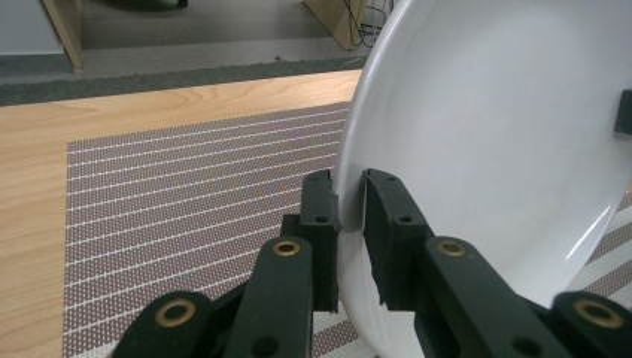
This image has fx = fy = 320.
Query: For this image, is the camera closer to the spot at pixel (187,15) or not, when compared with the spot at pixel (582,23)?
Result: No.
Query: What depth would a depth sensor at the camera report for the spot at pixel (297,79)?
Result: 332 mm.
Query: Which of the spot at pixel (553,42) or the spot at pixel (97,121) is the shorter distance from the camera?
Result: The spot at pixel (553,42).
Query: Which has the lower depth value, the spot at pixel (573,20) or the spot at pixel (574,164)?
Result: The spot at pixel (573,20).
